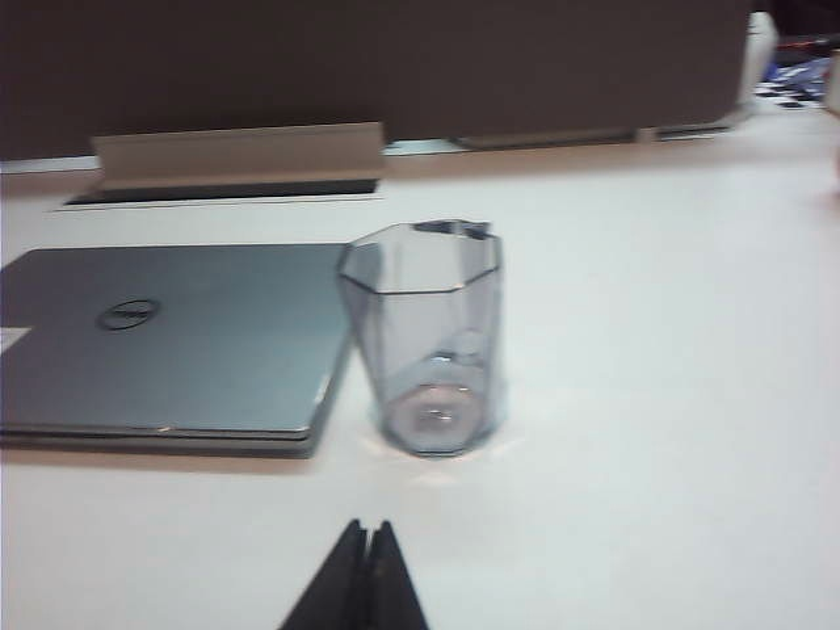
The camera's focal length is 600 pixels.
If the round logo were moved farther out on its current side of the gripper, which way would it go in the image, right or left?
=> left
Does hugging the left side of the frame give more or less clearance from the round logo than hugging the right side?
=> less
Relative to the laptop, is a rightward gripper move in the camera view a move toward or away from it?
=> away from
